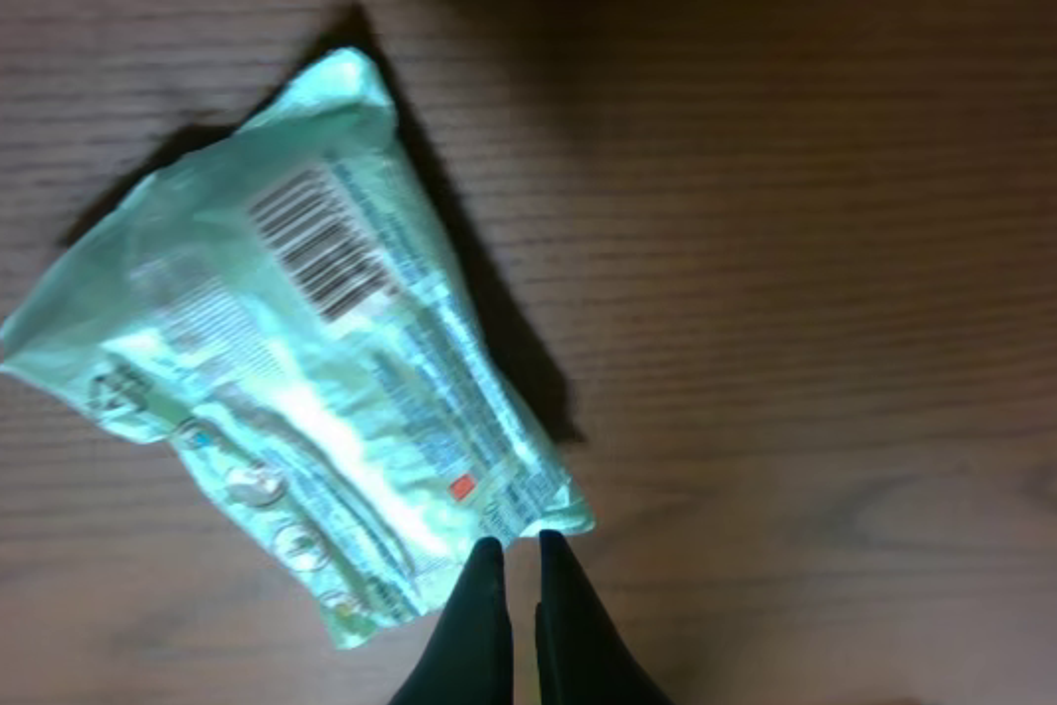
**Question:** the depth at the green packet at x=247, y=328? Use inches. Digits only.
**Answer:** 4.2

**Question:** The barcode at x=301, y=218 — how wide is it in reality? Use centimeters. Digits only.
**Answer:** 1.4

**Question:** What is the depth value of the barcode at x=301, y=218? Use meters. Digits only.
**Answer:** 0.106

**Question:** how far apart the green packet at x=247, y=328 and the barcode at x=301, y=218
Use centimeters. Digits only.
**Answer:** 2.1

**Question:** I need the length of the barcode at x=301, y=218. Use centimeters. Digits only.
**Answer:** 2.3

